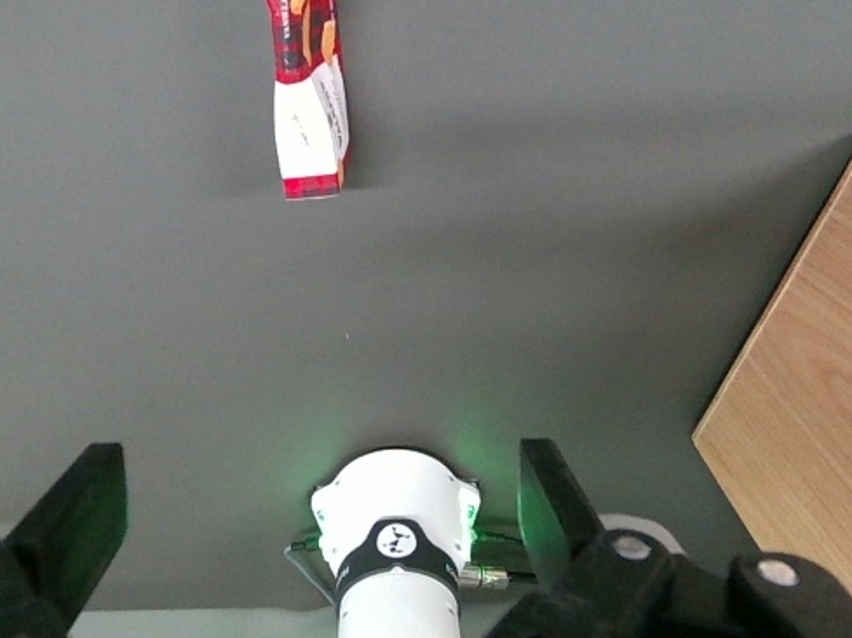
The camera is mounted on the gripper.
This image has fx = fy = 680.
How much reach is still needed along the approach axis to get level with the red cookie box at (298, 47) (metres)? Approximately 0.324 metres.
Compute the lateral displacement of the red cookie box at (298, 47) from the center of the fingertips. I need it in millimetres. I'd say 33 millimetres to the left.
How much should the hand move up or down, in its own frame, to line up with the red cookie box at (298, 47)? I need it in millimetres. Move the gripper 124 millimetres up.
